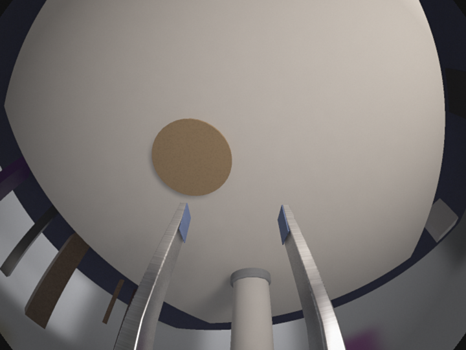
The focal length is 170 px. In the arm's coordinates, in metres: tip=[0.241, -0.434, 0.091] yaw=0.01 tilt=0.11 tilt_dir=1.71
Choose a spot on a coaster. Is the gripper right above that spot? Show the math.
Coaster: pixel (191, 157)
Spot straight below the gripper: (236, 159)
Gap right in the picture ≈ -0.054 m
Gap up in the picture ≈ 0.005 m
Picture right, in the arm's axes = (cos(yaw), sin(yaw)) = (cos(0.01), sin(0.01)) = (1.000, 0.010)
Picture up, in the arm's axes = (-sin(yaw), cos(yaw)) = (-0.010, 1.000)
Move = gap right × picture right + gap up × picture up = -0.054 × (1.000, 0.010) + 0.005 × (-0.010, 1.000) = (-0.054, 0.004) m
New position = tip + move = (0.241, -0.434) + (-0.054, 0.004) = (0.187, -0.430) m
Length of the move = √((-0.054)² + 0.004²) = 0.054 m
Lined up (within 0.02 m)? 0.054 ≥ 0.02, so no
